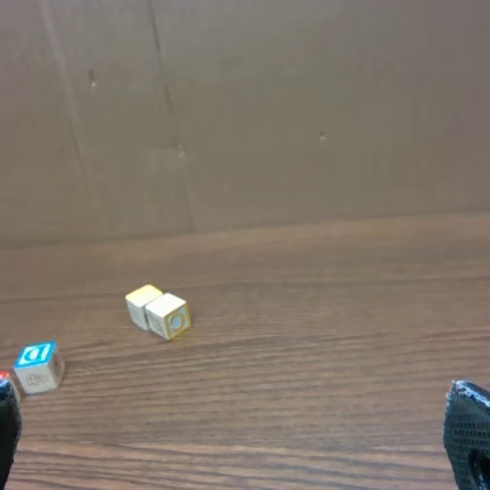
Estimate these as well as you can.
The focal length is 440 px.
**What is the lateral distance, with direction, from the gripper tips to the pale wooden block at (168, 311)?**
6.0 cm left.

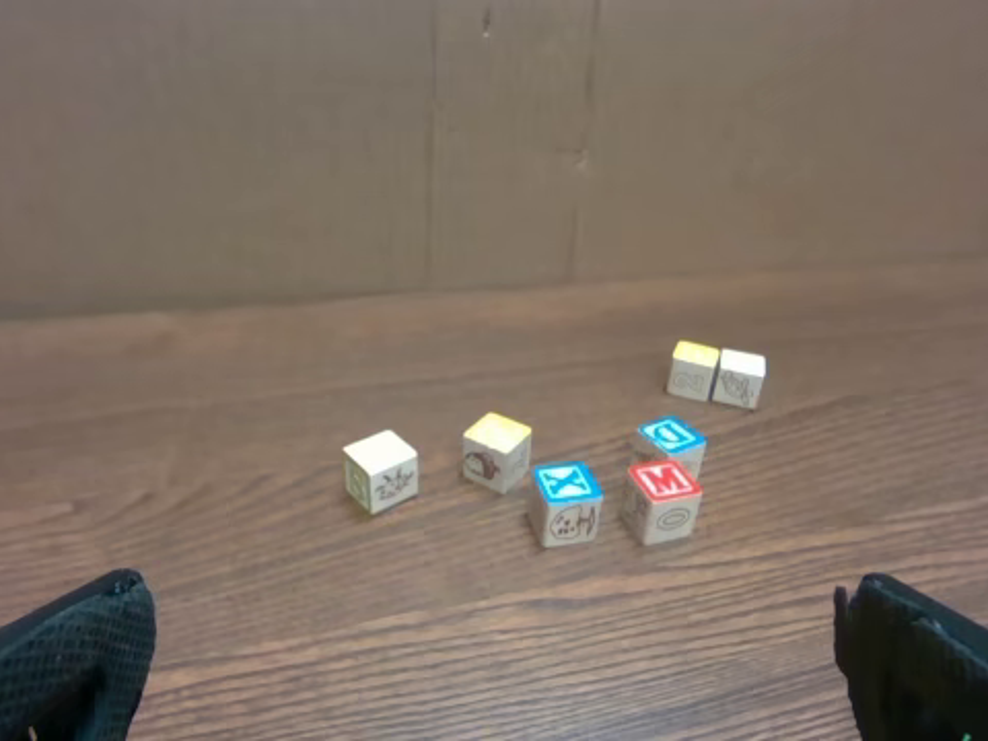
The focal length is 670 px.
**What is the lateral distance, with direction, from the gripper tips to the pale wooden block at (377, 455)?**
6.2 cm left.

